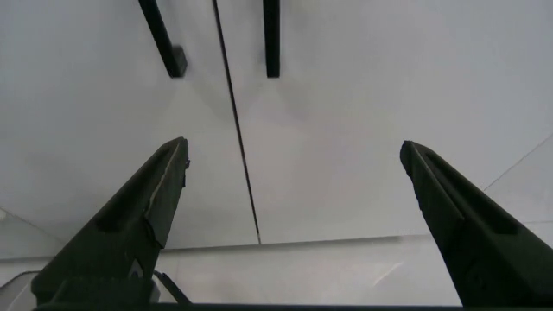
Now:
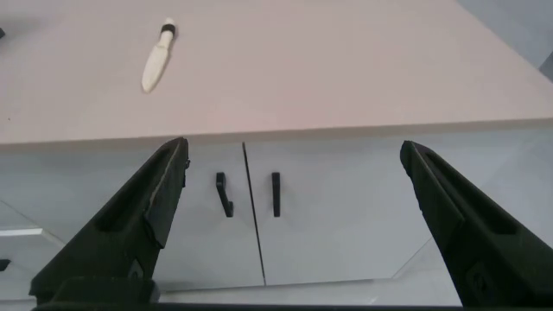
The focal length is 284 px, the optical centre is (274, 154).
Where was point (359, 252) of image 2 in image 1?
[401, 186]
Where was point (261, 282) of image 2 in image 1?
[254, 241]
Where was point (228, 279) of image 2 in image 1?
[207, 233]
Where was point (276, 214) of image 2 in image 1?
[270, 70]
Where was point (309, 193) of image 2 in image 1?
[337, 19]
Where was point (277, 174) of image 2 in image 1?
out of view
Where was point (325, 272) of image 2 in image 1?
[344, 224]
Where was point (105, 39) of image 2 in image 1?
out of view
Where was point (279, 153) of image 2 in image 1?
out of view
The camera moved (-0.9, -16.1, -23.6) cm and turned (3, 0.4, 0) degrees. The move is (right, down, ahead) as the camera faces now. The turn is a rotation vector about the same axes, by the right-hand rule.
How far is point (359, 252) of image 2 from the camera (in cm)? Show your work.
Same point in image 1: (401, 186)
Lens distortion: small
Corrected for the turn = (401, 186) rotated by (-3, -0.4, 0) degrees = (400, 201)
Disparity in y = 201 − 252 = -51 px
Pixels from centre = 201 − 154 = 47 px
Depth = (focal length × move down − pixels from centre × move ahead) / disparity = (284 × (-16.1) − 47 × (-23.6)) / (-51) = (-4572.4 − (-1109.2)) / (-51) = -3463.2 / (-51) = 67.9 cm
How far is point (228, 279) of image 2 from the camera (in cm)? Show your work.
Same point in image 1: (207, 233)
Lens distortion: small
Corrected for the turn = (207, 233) rotated by (-3, -0.4, 0) degrees = (204, 249)
Disparity in y = 249 − 279 = -30 px
Pixels from centre = 249 − 154 = 95 px
Depth = (focal length × move down − pixels from centre × move ahead) / disparity = (284 × (-16.1) − 95 × (-23.6)) / (-30) = (-4572.4 − (-2242)) / (-30) = -2330.4 / (-30) = 77.7 cm
